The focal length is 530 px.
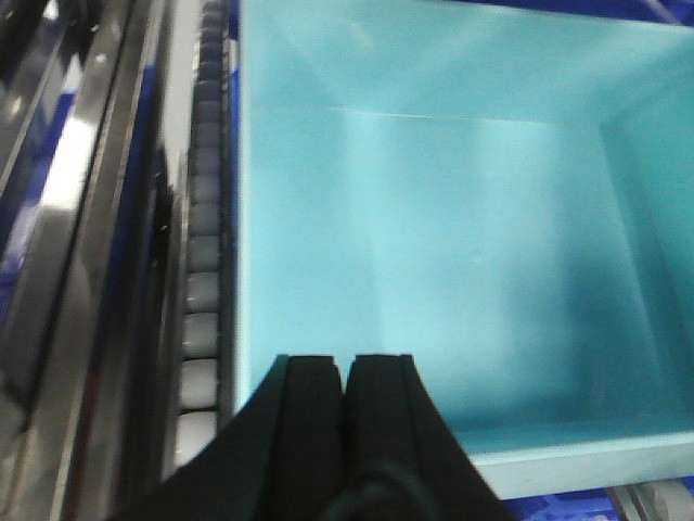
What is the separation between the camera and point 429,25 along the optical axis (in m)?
0.326

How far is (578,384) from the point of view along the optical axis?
1.104 ft

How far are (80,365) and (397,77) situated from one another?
0.267 m

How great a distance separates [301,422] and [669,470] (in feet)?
0.850

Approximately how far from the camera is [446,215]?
370mm

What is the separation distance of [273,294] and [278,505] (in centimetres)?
26.1

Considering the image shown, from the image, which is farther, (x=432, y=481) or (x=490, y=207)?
(x=490, y=207)

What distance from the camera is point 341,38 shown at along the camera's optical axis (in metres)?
0.334

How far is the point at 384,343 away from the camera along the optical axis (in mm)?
319

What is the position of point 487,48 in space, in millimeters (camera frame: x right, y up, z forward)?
(98, 120, 345)

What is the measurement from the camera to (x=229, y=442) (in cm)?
8.0

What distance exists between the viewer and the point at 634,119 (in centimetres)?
40.5

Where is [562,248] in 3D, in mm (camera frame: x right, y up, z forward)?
(161, -8, 380)

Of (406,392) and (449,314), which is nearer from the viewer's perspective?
(406,392)

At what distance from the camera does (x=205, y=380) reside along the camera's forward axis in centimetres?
33.2

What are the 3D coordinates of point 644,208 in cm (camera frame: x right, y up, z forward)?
(23.2, 2.0, 40.3)

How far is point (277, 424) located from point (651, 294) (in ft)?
1.222

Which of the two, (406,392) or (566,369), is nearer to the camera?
(406,392)

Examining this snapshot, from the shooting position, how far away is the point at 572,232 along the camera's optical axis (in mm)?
389

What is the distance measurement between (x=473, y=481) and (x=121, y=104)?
0.447 m
